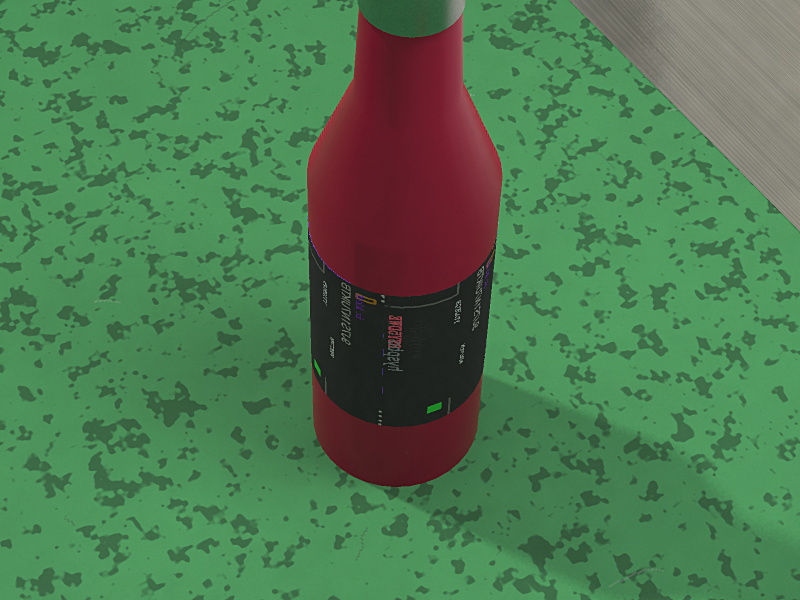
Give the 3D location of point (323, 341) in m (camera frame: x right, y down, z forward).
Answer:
(-0.025, 0.014, 0.653)

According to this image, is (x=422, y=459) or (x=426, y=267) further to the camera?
(x=422, y=459)

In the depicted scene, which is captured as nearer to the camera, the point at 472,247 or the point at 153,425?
the point at 472,247

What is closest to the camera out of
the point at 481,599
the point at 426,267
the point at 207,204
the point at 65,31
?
the point at 426,267

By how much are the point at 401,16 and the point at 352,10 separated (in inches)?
12.21

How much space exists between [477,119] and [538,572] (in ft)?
0.582

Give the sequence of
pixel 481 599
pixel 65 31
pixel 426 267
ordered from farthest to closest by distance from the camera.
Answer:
pixel 65 31 > pixel 481 599 > pixel 426 267

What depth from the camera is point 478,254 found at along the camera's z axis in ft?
2.000

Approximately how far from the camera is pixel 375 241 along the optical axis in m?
0.590

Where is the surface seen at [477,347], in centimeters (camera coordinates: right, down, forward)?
(2.6, 1.6, 65.7)

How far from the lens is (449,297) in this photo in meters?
0.616

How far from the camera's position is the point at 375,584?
68.0 centimetres

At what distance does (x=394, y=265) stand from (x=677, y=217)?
0.212 m

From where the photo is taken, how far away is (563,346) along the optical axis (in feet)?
2.426

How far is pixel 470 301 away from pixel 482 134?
0.061 m

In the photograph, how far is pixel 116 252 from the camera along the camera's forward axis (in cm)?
76.0

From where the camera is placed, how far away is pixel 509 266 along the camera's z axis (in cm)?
76.1

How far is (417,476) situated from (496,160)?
0.469ft

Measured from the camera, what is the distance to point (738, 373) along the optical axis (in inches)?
28.90

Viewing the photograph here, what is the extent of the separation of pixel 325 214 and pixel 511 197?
0.196 meters

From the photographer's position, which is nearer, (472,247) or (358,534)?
(472,247)

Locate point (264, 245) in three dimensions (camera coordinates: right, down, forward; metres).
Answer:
(-0.052, -0.021, 0.764)

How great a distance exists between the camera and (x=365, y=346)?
635 mm
